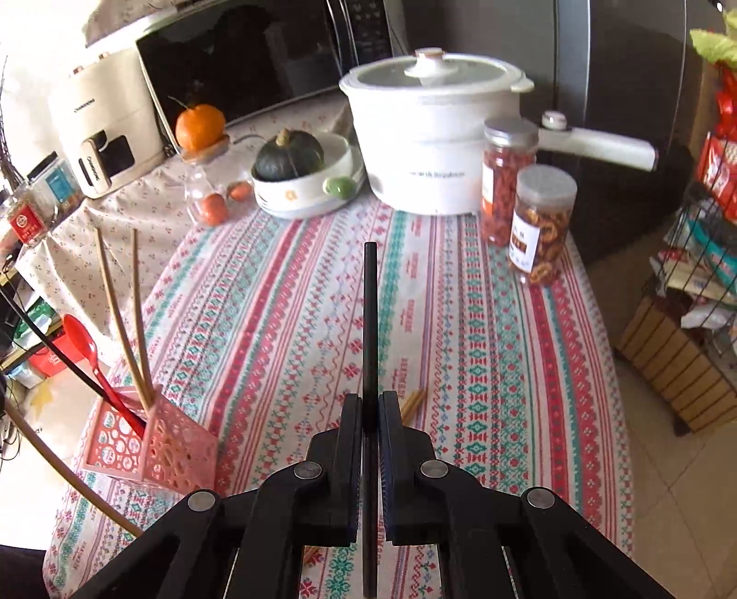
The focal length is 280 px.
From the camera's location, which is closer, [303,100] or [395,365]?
[395,365]

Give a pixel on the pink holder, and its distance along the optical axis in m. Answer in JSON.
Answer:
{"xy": [152, 447], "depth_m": 0.191}

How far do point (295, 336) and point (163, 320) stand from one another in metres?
0.209

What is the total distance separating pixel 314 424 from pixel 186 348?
0.200 m

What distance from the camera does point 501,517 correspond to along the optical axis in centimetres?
6.4

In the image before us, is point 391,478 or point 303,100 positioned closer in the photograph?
point 391,478

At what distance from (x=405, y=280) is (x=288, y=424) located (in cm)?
20.2

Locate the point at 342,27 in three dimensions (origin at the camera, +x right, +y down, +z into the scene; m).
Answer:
(-0.051, -0.529, 0.471)

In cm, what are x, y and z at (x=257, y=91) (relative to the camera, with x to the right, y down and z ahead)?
(-21.2, -41.2, 51.9)

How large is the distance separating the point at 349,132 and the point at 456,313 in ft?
1.737

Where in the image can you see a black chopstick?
[370, 323]

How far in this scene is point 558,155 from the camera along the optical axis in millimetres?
505

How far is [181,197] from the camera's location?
630 millimetres

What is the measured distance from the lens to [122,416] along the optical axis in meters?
0.235

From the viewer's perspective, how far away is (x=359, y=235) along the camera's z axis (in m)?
0.445

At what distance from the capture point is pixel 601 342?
287mm

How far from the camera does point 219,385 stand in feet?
1.085

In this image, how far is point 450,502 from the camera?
66 millimetres

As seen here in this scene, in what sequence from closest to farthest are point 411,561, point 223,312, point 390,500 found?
point 390,500, point 411,561, point 223,312
